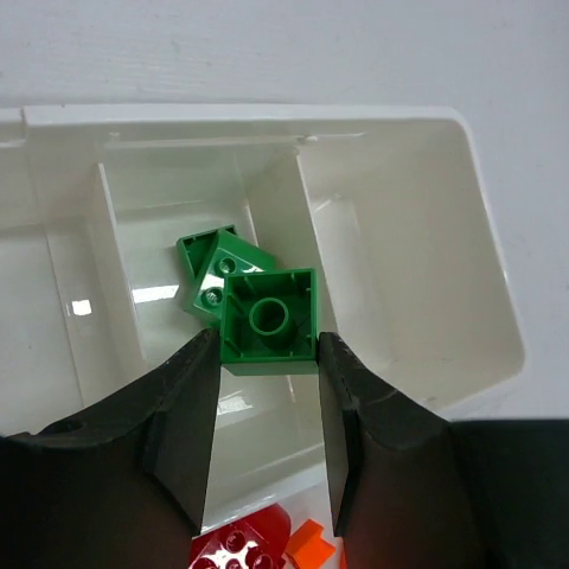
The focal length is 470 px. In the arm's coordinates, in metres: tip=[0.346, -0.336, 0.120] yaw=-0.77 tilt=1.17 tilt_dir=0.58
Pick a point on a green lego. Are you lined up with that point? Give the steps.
Green lego: at (270, 313)
Where the gripper would land if it went straight down: (274, 342)
Offset right in the picture ≈ 0.001 m
Offset up in the picture ≈ 0.011 m
Picture right, in the arm's axes = (cos(yaw), sin(yaw)) = (cos(-0.77), sin(-0.77)) = (0.718, -0.696)
Picture up, in the arm's axes = (-sin(yaw), cos(yaw)) = (0.696, 0.718)
Move = offset right × picture right + offset up × picture up = 0.001 × (0.718, -0.696) + 0.011 × (0.696, 0.718) = (0.008, 0.007) m
Target = tip + move = (0.346, -0.336) + (0.008, 0.007) = (0.354, -0.329) m
Length of the move = √(0.008² + 0.007²) = 0.011 m
Lined up (within 0.02 m)? 0.011 < 0.02, so yes
